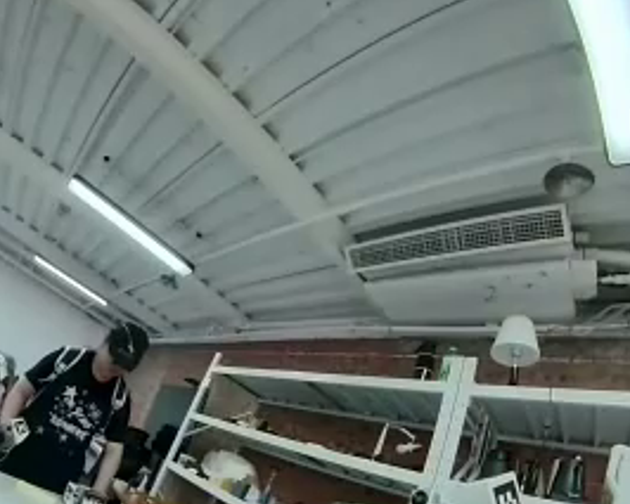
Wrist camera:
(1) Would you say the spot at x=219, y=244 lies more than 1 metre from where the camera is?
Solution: yes
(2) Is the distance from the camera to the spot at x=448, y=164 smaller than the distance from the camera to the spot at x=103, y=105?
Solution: yes
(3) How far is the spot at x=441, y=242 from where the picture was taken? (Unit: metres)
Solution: 1.94
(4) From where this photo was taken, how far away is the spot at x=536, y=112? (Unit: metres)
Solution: 1.51
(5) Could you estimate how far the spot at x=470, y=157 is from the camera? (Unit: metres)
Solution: 1.81
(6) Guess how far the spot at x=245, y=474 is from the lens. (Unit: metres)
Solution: 1.88
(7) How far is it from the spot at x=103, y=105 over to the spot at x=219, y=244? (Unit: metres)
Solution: 1.49
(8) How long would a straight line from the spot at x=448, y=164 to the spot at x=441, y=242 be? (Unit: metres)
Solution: 0.40
